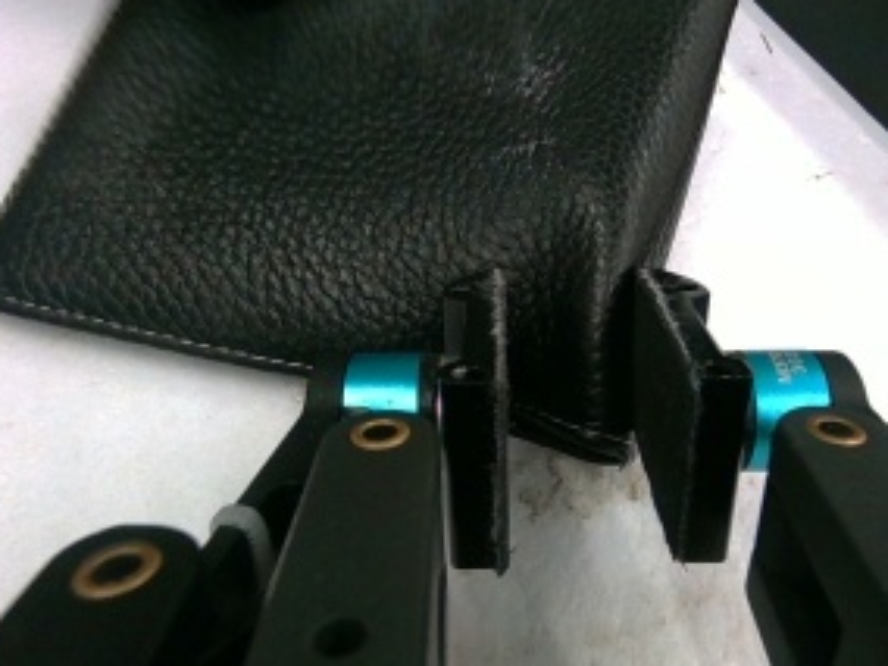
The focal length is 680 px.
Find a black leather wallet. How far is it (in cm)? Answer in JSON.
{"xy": [320, 151], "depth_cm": 10.7}
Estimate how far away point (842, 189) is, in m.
0.152
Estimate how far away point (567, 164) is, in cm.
10.5
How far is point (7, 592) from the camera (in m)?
0.092
